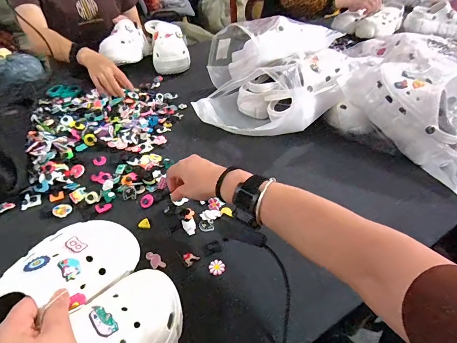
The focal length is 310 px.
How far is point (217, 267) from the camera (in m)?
0.48
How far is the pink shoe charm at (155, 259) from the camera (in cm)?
48.9
